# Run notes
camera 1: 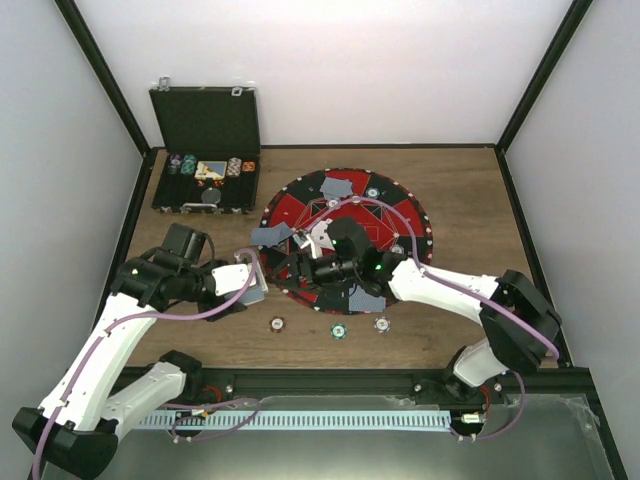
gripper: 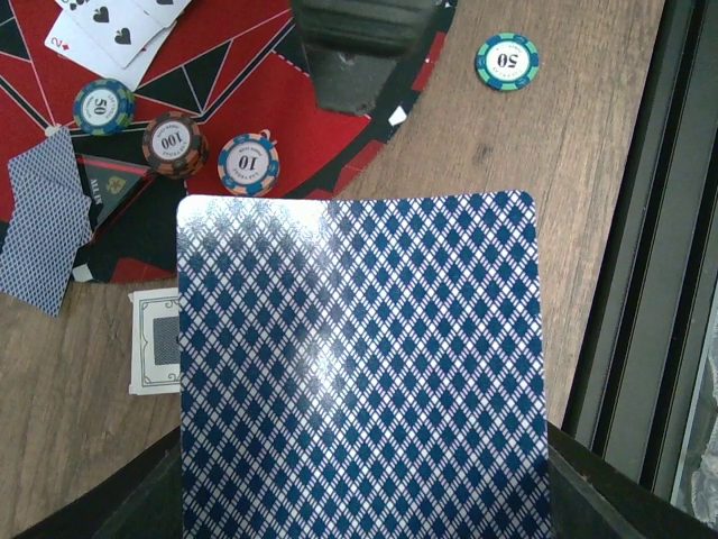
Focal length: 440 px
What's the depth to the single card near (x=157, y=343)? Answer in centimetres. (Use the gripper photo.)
About 27.0 cm
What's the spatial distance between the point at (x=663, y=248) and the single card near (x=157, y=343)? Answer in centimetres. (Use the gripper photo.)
About 31.6 cm
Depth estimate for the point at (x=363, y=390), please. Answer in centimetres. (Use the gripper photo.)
About 7.1 cm
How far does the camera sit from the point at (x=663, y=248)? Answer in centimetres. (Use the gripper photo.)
About 26.6 cm
